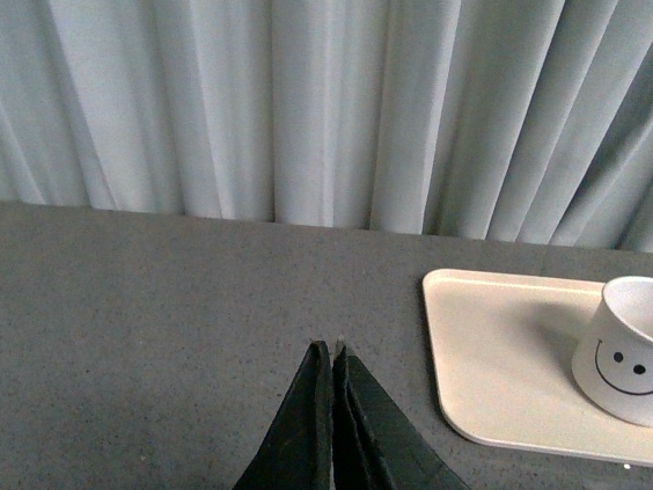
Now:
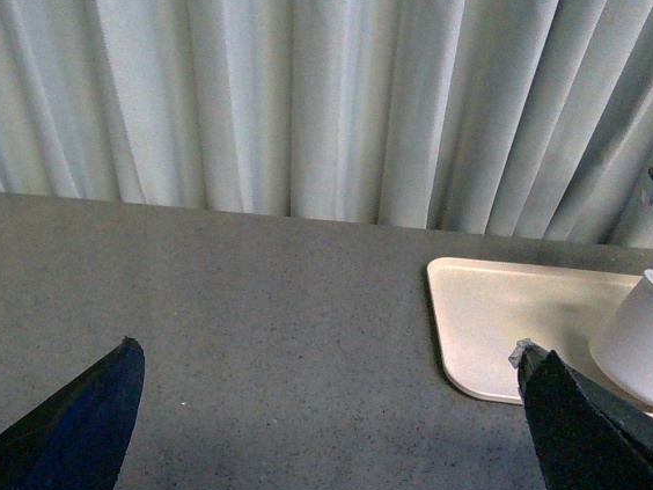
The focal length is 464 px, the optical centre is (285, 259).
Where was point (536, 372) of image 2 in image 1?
on the gripper
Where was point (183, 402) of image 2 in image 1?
[142, 456]
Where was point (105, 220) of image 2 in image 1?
[73, 230]
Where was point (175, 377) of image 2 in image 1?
[135, 423]
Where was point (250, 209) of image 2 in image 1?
[230, 214]
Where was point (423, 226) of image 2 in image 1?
[418, 231]
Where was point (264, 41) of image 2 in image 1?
[239, 30]
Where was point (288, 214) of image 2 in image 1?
[272, 220]
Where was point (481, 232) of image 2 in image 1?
[482, 237]
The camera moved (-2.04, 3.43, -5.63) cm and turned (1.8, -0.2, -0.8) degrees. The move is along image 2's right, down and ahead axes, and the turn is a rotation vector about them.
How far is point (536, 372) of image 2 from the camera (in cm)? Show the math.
In image 1: it moves with the camera, so can't triangulate
Depth by eye ≈ 9.2 cm
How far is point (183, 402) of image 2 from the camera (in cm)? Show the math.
In image 1: (142, 456)
Lens distortion: small
Without the rotation = (142, 456) rotated by (-1.8, 0.2, 0.8) degrees = (139, 471)
Shift in y = 471 − 402 = 69 px
Pixels from centre = 471 − 259 = 212 px
Depth = (focal length × move down − pixels from centre × move ahead) ÷ shift = (464 × 3.43 − 212 × (-5.63)) ÷ 69 = (1591.52 − (-1193.56)) ÷ 69 = 2785.08 ÷ 69 = 40.4 cm
